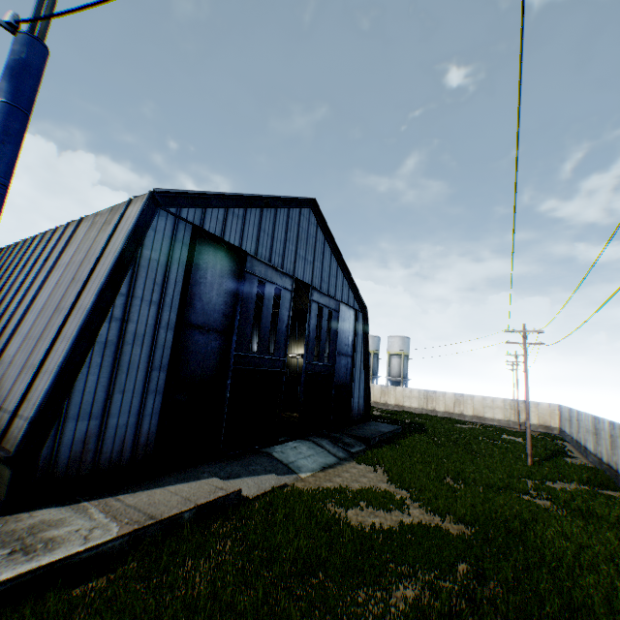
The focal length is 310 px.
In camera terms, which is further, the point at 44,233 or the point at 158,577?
the point at 44,233

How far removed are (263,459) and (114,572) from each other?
855 cm

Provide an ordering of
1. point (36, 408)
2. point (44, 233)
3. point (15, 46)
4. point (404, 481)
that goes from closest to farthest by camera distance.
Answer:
point (15, 46) → point (36, 408) → point (404, 481) → point (44, 233)

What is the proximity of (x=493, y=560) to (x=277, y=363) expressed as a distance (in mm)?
12919

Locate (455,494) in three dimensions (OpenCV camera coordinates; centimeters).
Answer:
(676, 855, 1437)

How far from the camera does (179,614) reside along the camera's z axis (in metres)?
6.11

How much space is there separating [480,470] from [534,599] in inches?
454

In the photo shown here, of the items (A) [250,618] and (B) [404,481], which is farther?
(B) [404,481]

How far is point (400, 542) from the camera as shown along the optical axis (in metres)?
9.64

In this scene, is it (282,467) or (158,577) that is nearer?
(158,577)

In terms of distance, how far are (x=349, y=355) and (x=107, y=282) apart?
2099 centimetres

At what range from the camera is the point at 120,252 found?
36.3 feet

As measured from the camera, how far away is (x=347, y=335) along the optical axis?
27.9 m

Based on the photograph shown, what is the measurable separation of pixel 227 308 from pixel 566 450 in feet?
110

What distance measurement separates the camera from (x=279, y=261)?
64.3 ft

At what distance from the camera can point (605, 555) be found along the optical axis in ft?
32.2

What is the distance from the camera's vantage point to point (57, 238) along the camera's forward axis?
15523mm

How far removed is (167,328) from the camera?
13.0m

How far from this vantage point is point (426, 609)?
7098mm

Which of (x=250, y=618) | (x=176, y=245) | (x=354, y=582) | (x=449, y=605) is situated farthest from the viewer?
(x=176, y=245)

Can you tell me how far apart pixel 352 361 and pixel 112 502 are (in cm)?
2144

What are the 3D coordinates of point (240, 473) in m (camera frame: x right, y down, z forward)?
(-3.06, 7.21, 13.69)

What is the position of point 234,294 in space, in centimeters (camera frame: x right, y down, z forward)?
(-411, -82, 1695)
